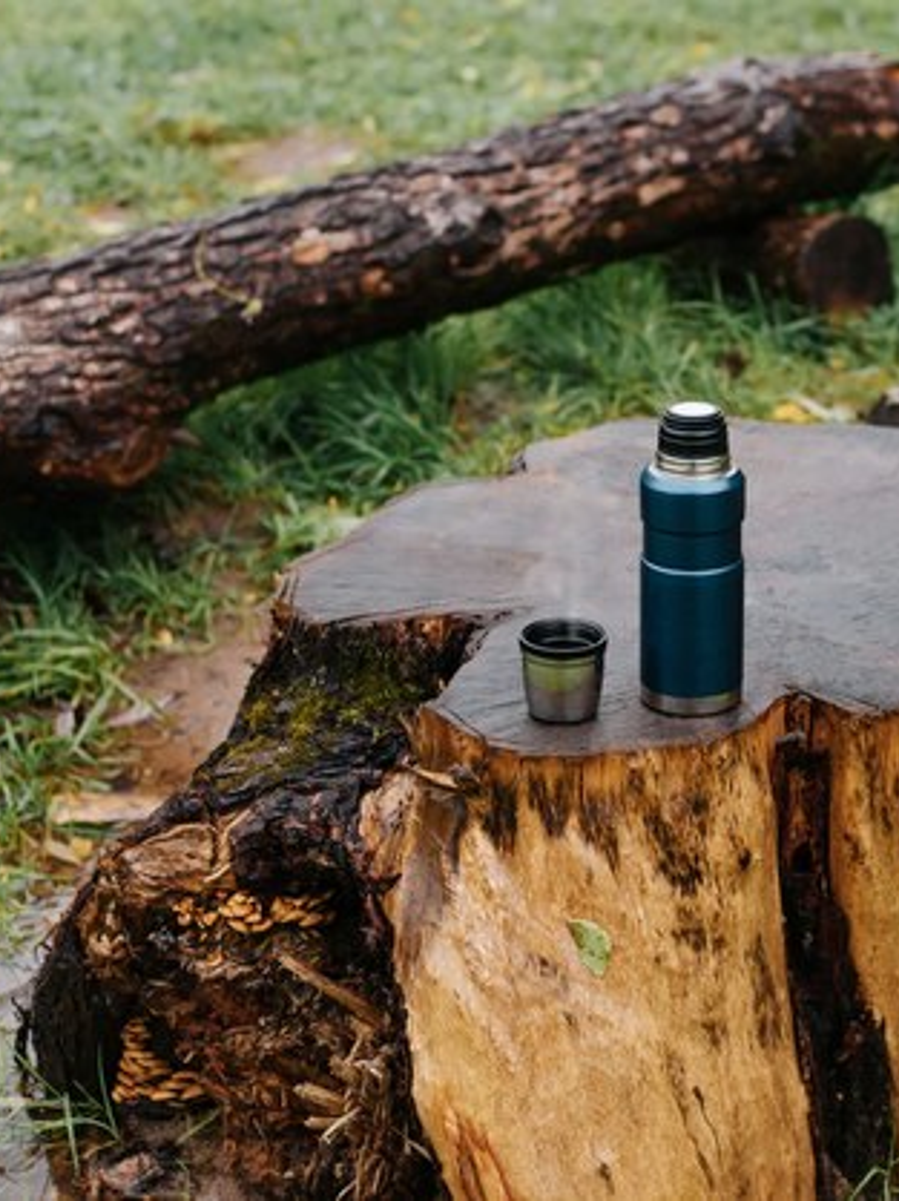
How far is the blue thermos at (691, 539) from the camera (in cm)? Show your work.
Edges: (691, 401), (691, 718)
True size parallel to the image plane ≈ 39.2 cm
Apparent size = 718 - 401 = 317 px
Focal length ≈ 2000 px
Distance from the camera = focal length · true size / apparent size = 2000 · 39.2 / 317 = 247.3 cm
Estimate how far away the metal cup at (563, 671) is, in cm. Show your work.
Edges: (562, 616), (562, 725)
True size parallel to the image plane ≈ 13.7 cm
Apparent size = 725 - 616 = 109 px
Distance from the camera = focal length · true size / apparent size = 2000 · 13.7 / 109 = 251.4 cm
